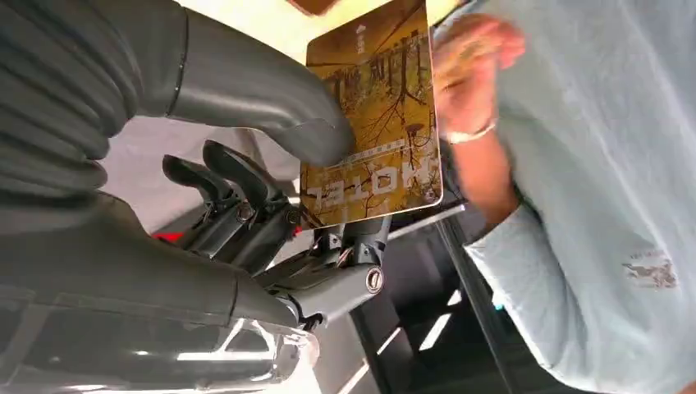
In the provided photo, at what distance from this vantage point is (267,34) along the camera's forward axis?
1.509 ft

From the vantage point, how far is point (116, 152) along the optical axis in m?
1.978

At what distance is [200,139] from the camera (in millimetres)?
2225
